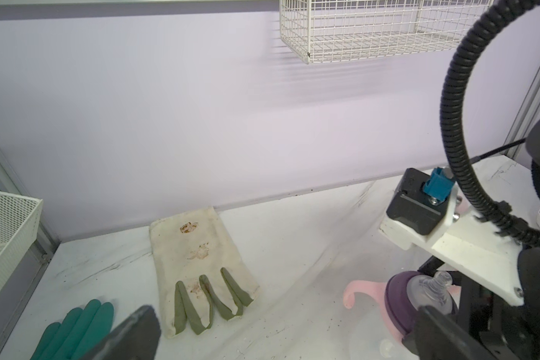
Wrist image vertical direction from the tool axis for the pink-handled baby bottle at column 378, row 349	Down
approach-axis distance from the fingertips to the bare nipple at column 430, row 290	11.1 cm
forward reach from fingertips to the pink-handled baby bottle at column 378, row 349	15.1 cm
the pink-handled baby bottle at column 378, row 349 left/right of gripper	Right
the bare nipple at column 430, row 290 horizontal offset from tool tip	Right by 13.4 cm
